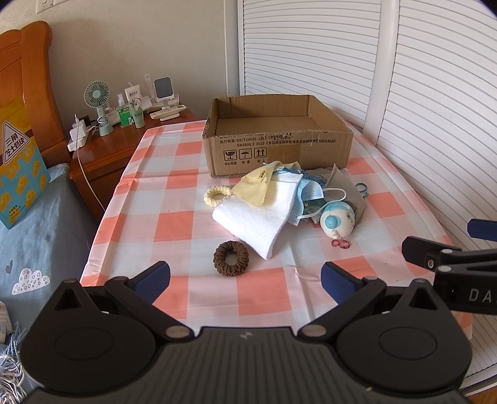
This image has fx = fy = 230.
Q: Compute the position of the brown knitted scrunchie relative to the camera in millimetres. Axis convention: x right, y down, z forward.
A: (-21, 68, 247)
